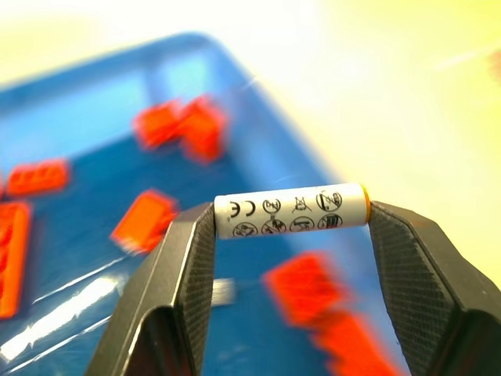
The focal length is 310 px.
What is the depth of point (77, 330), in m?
0.162
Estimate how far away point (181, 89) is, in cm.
22.3
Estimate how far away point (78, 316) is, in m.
0.165
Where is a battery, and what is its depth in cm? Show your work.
Pixel: (340, 205)
Opposite edges: (215, 218), (369, 203)
Apparent span = √((369 - 215)² + (218 - 203)²) = 155 px
Actual span ≈ 4.8 cm
Distance from the camera = focal length × actual span / apparent span = 310 × 4.8 / 155 = 9.6 cm
